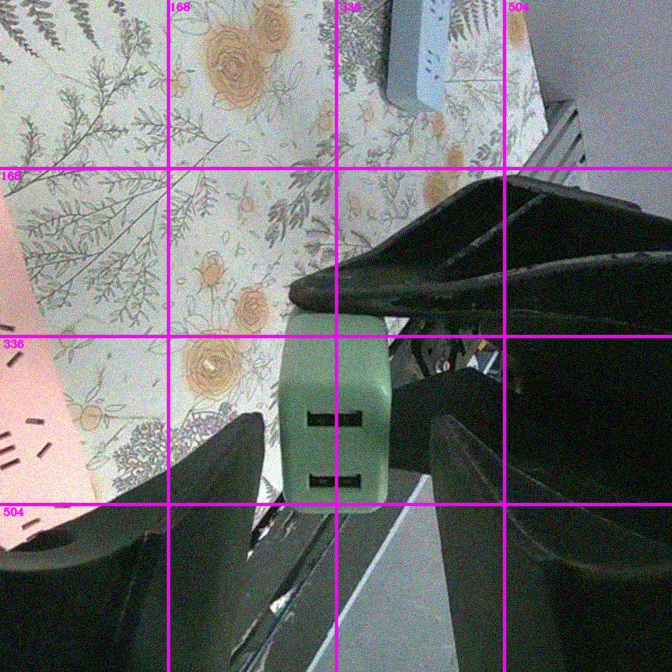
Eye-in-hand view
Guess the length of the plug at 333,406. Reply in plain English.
It's 50 millimeters long.
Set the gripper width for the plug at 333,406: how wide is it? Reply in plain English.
Probably around 25 millimeters.
